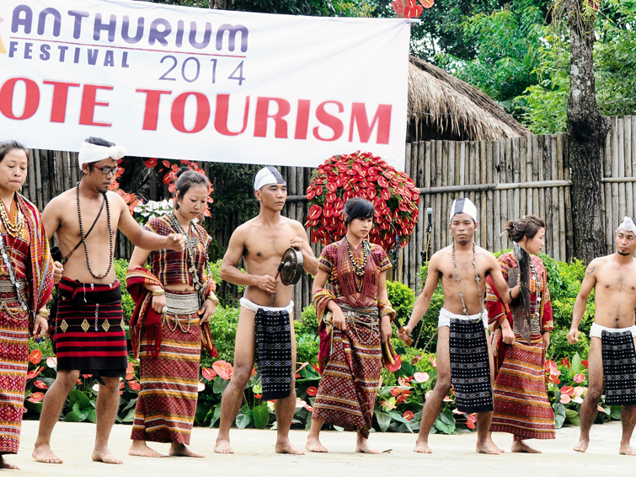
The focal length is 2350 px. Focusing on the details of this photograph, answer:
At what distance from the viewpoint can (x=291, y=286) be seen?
14266 mm

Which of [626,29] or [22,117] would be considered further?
[626,29]

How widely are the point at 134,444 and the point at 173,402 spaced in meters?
0.39

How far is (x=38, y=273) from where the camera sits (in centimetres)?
1115

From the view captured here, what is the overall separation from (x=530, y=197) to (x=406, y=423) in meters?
7.43

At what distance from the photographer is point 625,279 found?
1635cm

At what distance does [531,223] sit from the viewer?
53.0ft

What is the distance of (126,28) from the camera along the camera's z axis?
22.4m

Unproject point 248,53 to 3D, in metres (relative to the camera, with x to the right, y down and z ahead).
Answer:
(-0.68, -1.80, 22.85)

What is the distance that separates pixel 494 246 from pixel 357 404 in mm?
10710

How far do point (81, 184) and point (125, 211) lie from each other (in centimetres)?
27

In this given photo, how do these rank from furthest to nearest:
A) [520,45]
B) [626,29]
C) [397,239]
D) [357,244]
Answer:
[520,45] > [626,29] > [397,239] > [357,244]

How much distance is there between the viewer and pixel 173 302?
13285 millimetres

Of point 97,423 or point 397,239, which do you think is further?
point 397,239

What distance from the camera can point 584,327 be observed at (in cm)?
2147

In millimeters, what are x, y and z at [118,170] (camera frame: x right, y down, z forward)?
(-1129, -383, 13288)

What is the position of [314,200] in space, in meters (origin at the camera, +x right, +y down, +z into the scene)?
(-0.03, -0.35, 21.67)

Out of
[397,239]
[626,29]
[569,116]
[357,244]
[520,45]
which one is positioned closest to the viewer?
[357,244]

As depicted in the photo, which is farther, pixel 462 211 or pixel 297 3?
pixel 297 3

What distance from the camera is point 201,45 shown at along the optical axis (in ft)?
74.5

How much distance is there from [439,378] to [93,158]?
4.08 metres

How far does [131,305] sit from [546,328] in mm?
4976

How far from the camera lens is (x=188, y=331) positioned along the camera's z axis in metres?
13.3
